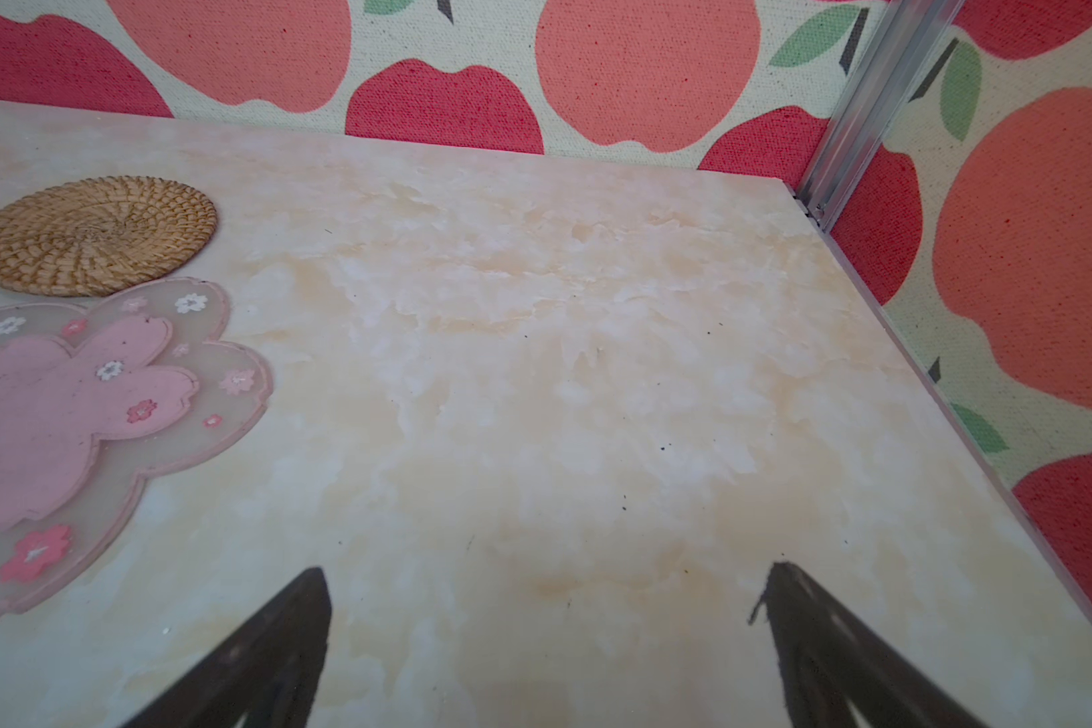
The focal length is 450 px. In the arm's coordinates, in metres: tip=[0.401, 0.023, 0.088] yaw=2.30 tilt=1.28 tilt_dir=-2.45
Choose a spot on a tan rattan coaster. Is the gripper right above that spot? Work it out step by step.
Tan rattan coaster: at (93, 236)
Where the gripper would land: (520, 683)
Offset right in the picture: about -0.256 m
Offset up in the picture: about 0.189 m
Picture right, in the arm's axes = (cos(yaw), sin(yaw)) = (cos(2.30), sin(2.30)) = (-0.666, 0.746)
Picture up, in the arm's axes = (-sin(yaw), cos(yaw)) = (-0.746, -0.666)
Move = offset right * picture right + offset up * picture up = -0.256 * (-0.666, 0.746) + 0.189 * (-0.746, -0.666) = (0.030, -0.317) m
Target = tip + move = (0.401, 0.023) + (0.030, -0.317) = (0.431, -0.294) m
Length of the move = sqrt(0.030^2 + (-0.317)^2) = 0.318 m
Lined up (within 0.02 m)? 0.318 >= 0.02, so no
